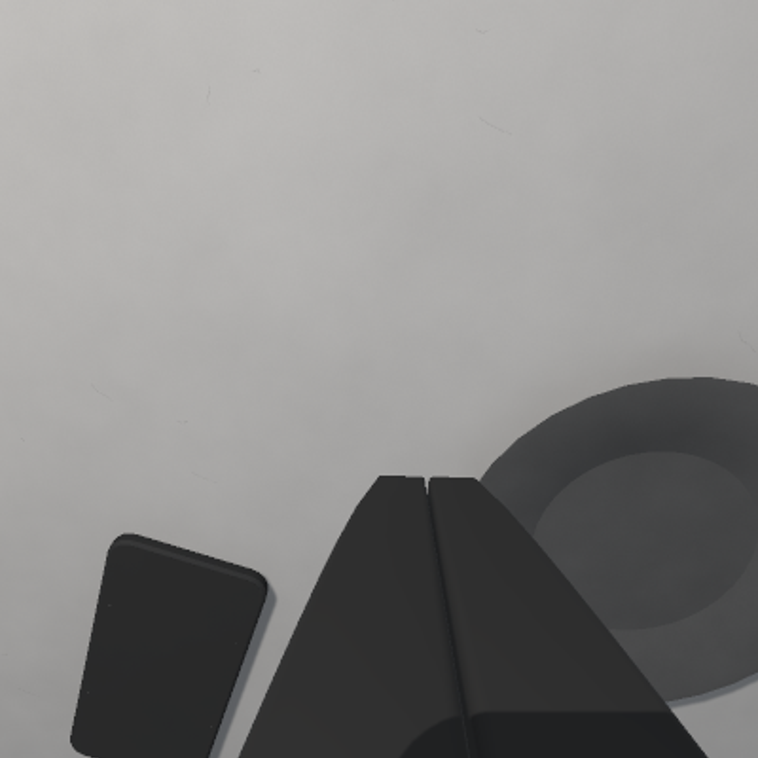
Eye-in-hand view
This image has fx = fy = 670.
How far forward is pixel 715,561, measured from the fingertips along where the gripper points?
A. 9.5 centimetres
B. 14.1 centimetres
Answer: B
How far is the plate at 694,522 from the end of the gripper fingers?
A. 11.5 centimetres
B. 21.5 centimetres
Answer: B
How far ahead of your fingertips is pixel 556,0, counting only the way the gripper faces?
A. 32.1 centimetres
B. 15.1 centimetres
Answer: B
